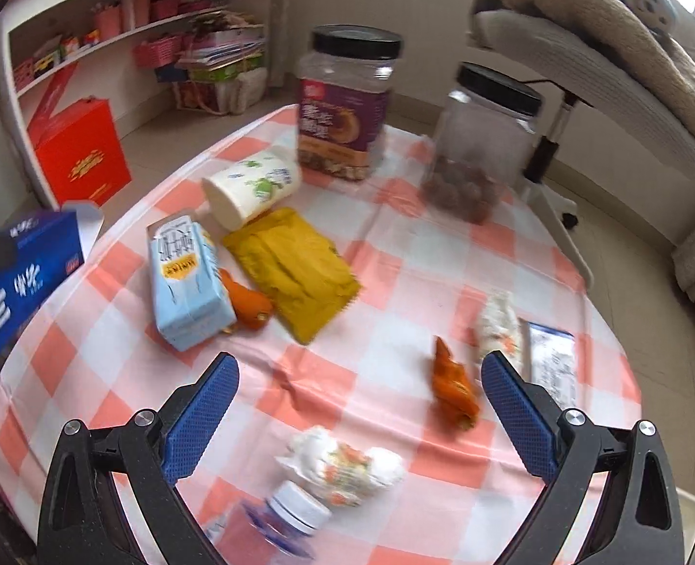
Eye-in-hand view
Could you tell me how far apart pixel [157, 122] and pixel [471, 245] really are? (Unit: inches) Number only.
51.9

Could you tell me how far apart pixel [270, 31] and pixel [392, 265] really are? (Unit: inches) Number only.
47.1

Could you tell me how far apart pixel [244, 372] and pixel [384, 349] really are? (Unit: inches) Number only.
4.1

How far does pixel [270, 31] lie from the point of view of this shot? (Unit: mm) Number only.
847

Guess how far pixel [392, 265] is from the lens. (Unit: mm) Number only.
262

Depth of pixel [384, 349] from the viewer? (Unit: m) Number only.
0.218

